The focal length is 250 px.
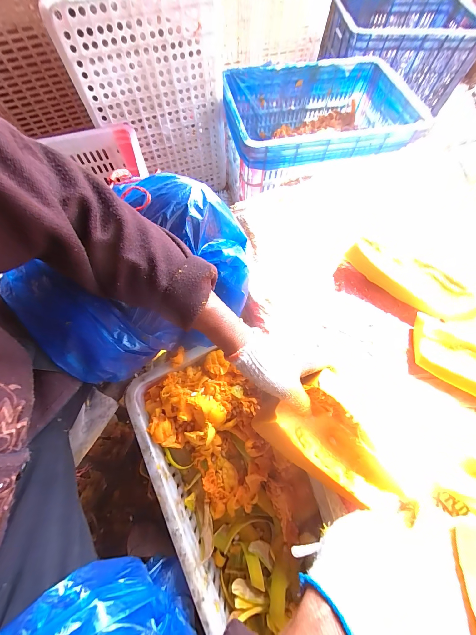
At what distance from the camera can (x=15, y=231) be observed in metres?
0.169

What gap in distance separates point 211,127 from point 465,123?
1.294 metres

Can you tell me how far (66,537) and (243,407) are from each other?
0.244m

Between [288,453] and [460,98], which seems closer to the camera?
[288,453]

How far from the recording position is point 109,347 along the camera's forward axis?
28.0 cm

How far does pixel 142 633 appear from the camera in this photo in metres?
0.214

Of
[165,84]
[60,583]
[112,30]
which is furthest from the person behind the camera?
[165,84]

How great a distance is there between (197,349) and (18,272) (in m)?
0.252

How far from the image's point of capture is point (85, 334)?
0.924ft

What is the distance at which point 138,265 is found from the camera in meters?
0.236

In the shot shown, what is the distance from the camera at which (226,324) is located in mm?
264

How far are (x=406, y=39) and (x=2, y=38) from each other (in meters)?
1.220

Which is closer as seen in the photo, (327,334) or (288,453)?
(288,453)

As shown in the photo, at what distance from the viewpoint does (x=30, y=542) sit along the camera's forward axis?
0.224m

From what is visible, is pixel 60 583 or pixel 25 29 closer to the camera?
pixel 60 583

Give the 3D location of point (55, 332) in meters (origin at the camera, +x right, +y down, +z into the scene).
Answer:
(-0.209, 0.017, 0.282)

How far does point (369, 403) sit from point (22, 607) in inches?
15.91

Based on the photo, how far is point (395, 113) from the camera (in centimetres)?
72.2

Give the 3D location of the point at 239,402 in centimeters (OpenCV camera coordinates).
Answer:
(0.2, 14.0, 40.3)

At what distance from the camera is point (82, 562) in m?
0.236

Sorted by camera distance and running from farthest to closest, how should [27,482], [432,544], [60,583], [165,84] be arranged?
[165,84]
[432,544]
[27,482]
[60,583]

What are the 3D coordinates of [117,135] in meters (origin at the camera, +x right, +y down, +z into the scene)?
(-0.301, -0.453, 0.612)

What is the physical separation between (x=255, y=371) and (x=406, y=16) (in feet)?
5.386
